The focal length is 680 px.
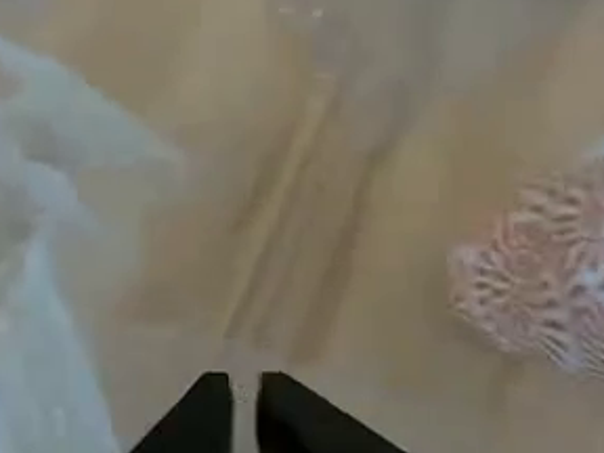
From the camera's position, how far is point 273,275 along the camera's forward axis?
27.3 cm

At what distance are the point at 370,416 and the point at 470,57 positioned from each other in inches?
6.26

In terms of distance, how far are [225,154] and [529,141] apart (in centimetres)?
14.1

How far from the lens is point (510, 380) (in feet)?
1.050

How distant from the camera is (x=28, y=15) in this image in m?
0.236

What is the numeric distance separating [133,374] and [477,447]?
0.161 metres

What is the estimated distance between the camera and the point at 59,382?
0.236 metres

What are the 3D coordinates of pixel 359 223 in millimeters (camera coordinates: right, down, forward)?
(23, -1, 290)

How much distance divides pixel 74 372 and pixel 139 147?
0.087 meters

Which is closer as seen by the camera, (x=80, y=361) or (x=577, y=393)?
(x=80, y=361)

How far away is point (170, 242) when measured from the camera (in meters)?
0.255

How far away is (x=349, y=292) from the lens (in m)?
0.288

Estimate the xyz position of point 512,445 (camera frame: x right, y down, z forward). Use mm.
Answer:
(94, 99, 318)

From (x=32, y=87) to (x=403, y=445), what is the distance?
0.212 meters

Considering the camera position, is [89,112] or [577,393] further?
[577,393]

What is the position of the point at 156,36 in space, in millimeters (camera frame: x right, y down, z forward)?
(-55, -72, 257)

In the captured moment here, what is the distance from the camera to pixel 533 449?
0.322m

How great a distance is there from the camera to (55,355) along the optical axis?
23.5 centimetres

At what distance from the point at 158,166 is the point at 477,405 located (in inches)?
6.95

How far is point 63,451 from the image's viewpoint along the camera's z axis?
23.4 centimetres
